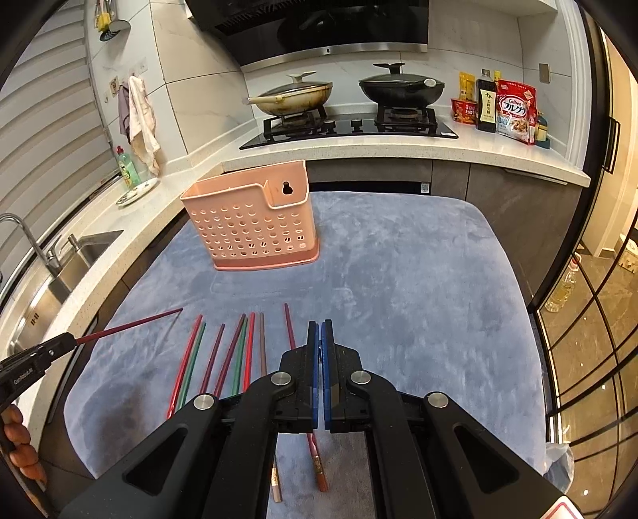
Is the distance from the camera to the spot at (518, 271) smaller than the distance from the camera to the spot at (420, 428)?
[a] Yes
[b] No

b

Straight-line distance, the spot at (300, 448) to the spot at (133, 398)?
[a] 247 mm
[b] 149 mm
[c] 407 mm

a

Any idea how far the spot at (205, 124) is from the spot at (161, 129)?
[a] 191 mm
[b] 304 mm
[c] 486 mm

a

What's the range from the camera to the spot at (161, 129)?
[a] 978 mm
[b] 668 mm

b

